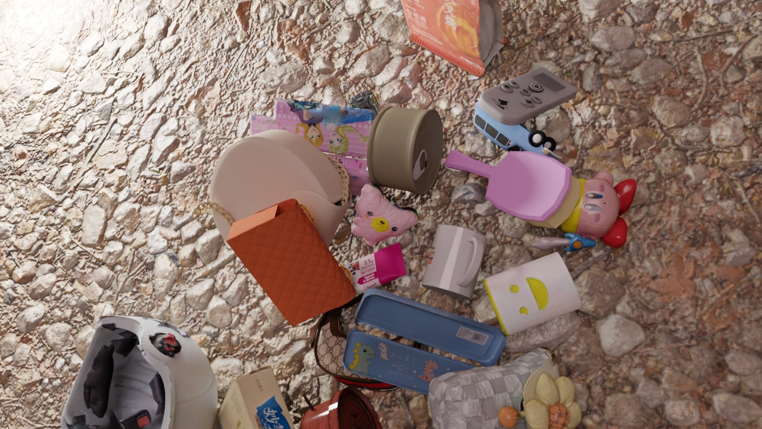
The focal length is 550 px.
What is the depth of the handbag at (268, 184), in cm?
84.0
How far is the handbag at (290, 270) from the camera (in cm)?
77.9
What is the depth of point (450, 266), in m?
0.73
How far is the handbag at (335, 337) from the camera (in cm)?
80.8
